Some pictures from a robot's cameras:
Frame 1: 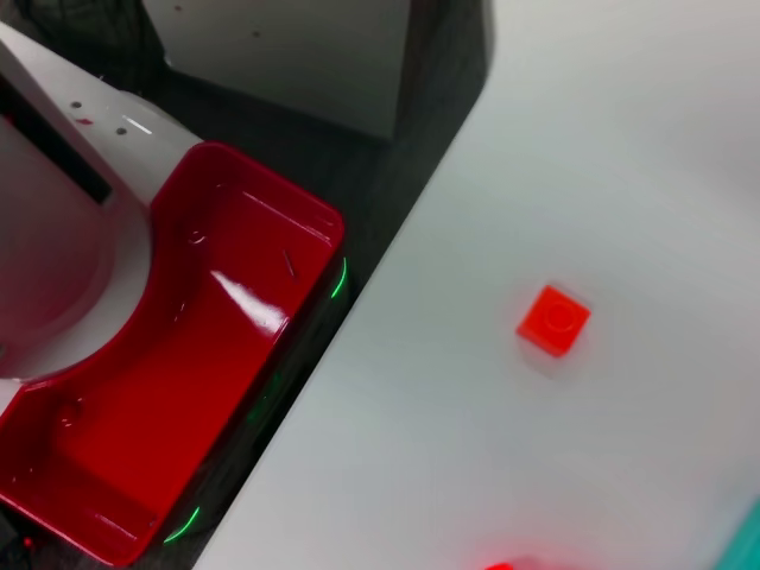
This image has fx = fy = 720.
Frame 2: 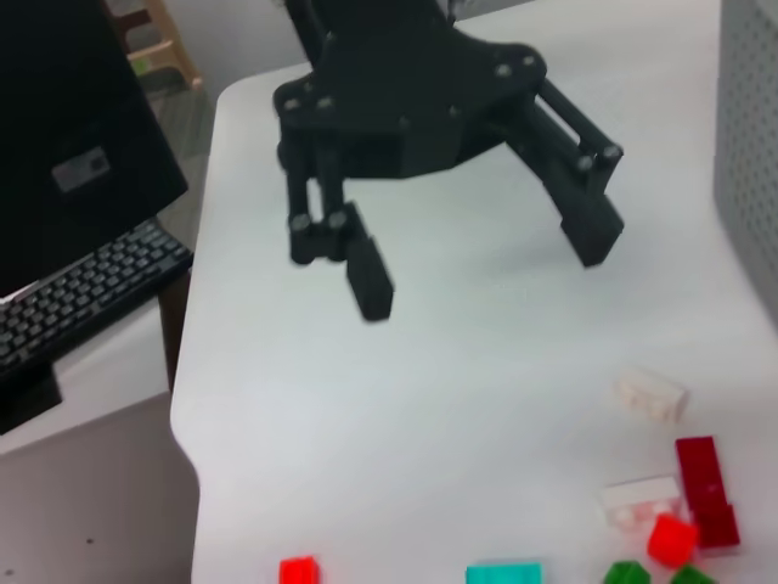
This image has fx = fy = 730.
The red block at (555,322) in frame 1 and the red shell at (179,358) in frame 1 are 58.8 cm apart.
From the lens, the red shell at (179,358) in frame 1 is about 73.5 cm away.
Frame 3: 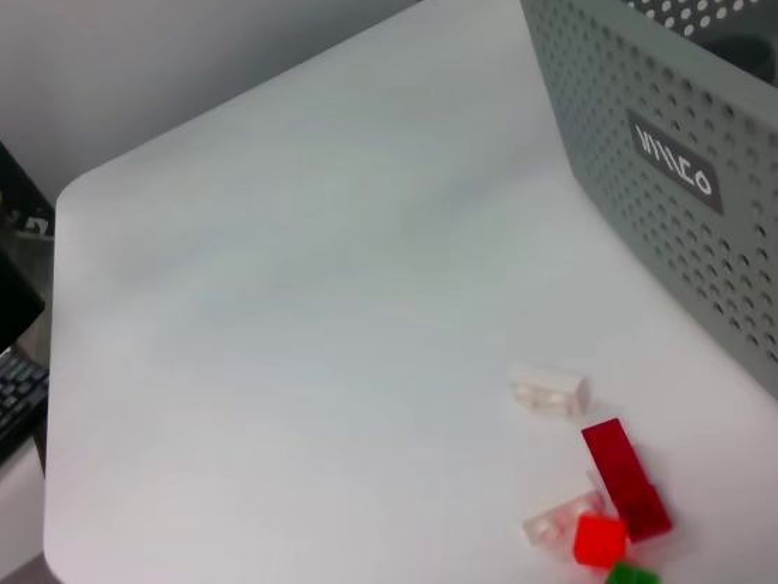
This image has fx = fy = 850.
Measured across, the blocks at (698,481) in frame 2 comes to 1.6 cm.
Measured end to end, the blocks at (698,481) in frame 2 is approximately 4.7 cm.
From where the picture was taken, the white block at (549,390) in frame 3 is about 36.3 cm away.
